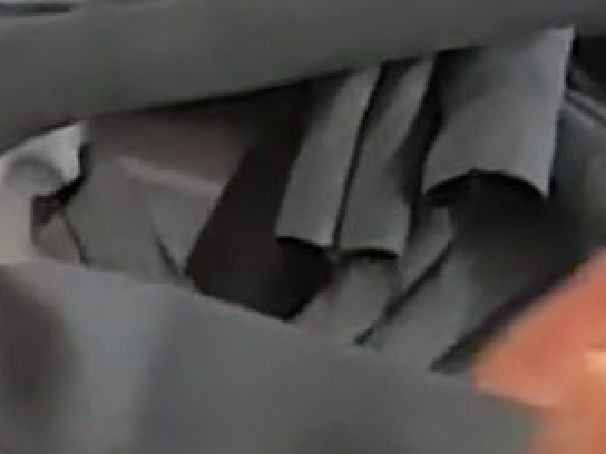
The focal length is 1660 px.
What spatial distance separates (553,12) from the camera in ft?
1.544

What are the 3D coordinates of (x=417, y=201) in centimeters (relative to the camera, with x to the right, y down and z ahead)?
(3.2, -0.7, 47.1)

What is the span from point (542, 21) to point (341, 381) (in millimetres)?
199

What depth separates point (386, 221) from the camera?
46.9cm

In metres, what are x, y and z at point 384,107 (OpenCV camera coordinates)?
(0.023, -0.034, 0.483)

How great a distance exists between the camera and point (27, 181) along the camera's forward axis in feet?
1.730

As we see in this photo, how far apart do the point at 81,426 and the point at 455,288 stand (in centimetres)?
18.8

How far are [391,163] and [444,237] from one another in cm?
2.6

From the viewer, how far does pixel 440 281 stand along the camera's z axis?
0.468 metres

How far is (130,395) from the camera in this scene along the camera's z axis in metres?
0.300

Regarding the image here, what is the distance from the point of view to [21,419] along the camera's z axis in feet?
0.978

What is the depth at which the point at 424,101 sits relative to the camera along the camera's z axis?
48.2 cm

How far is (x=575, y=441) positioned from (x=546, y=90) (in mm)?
217

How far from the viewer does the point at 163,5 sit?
500 mm

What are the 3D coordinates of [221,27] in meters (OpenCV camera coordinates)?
(-0.025, -0.060, 0.499)

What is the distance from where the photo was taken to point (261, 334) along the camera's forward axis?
0.306 meters
